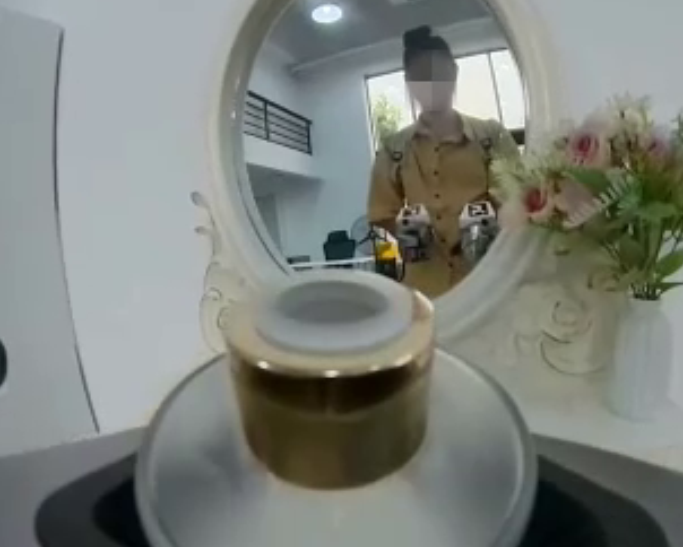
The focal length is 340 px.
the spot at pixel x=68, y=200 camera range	825mm
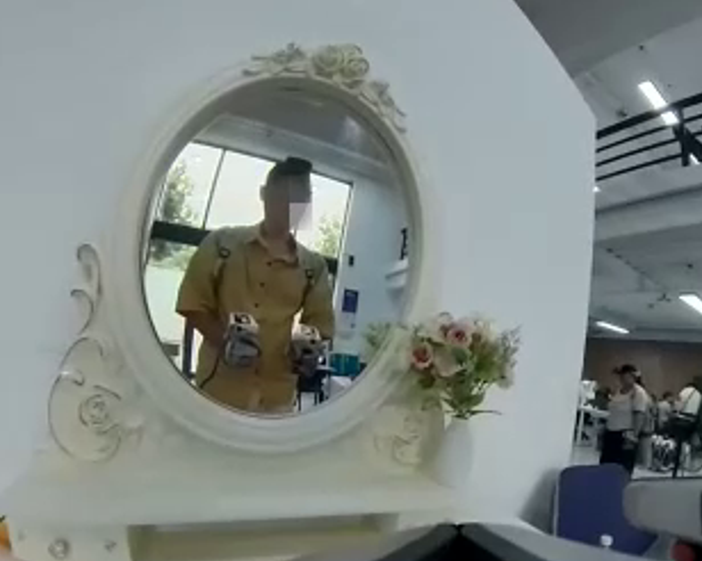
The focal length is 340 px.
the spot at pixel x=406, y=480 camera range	534mm
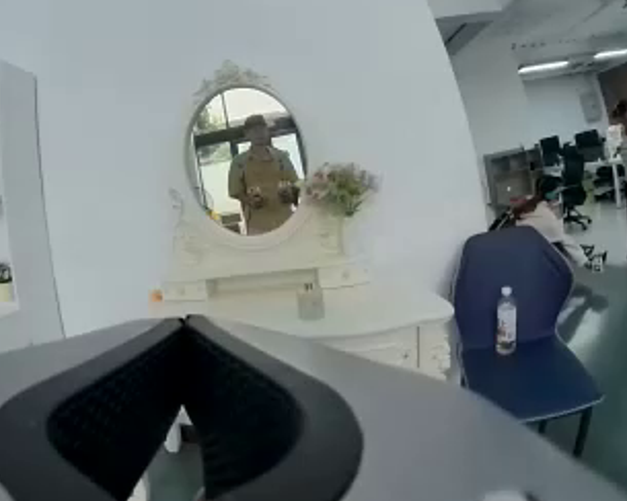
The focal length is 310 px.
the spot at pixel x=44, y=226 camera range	1059mm
